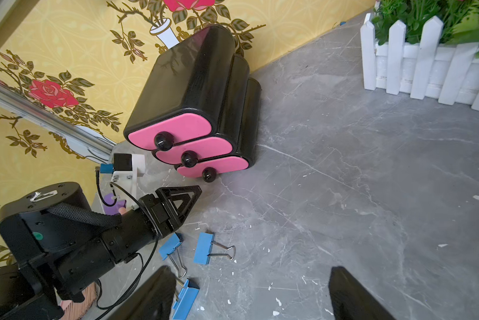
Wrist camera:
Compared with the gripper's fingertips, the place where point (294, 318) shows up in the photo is lower.
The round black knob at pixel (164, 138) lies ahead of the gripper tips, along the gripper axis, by 25 centimeters.
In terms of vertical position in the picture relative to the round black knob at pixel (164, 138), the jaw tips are further down.
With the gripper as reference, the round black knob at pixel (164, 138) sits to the left.
